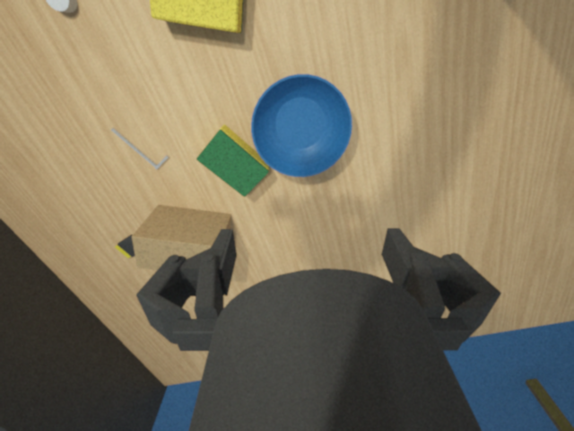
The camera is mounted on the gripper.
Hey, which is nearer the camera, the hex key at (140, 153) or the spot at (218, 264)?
spot at (218, 264)

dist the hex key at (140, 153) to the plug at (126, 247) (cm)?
19.3

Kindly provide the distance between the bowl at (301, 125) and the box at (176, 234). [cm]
24.5

